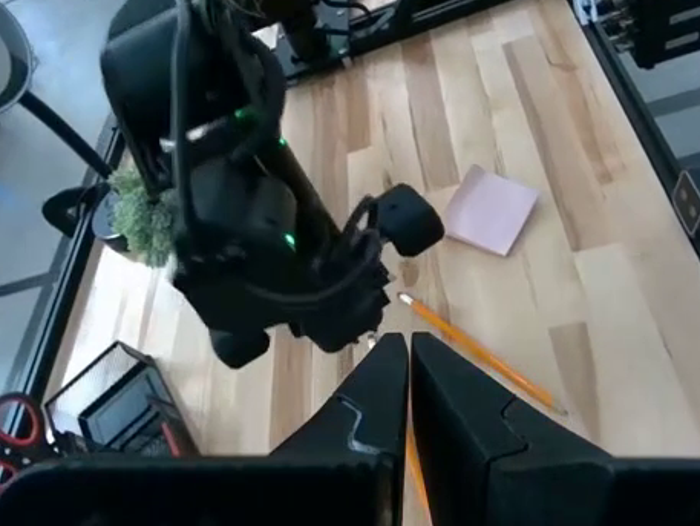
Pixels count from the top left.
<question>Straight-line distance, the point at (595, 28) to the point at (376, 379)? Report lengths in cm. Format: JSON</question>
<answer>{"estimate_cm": 66.5}</answer>
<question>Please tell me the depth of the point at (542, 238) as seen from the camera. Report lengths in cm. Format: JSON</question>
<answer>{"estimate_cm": 47.3}</answer>
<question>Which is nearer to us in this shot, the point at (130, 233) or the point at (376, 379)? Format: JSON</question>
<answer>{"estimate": "point at (376, 379)"}</answer>
